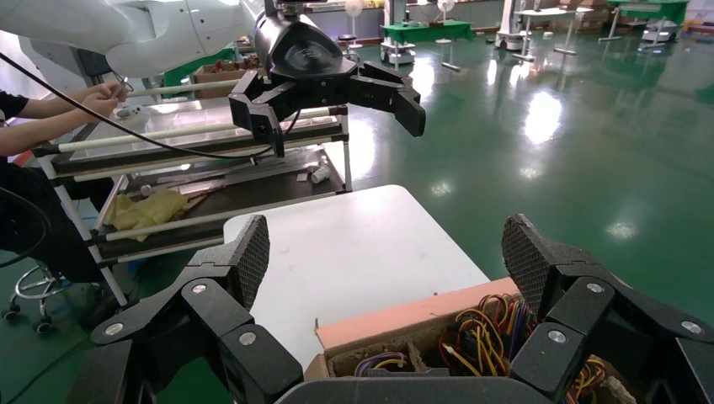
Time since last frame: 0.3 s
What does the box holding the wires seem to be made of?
Brown cardboard
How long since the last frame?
It has been 0.3 s since the last frame.
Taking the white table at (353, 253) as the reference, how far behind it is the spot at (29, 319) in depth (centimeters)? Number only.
88.7
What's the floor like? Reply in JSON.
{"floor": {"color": "green", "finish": "glossy"}}
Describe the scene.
Black gripper jaws frame a white tabletop and an open box of colourful wires, with another robot arm and gripper above. On the left, a person's hands are busy beside a metal cart holding a yellow cloth and other items. Behind them is a large room with a shiny floor and several tables.
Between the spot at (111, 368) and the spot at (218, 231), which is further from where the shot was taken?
spot at (218, 231)
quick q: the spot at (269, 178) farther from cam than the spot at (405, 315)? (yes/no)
Yes.
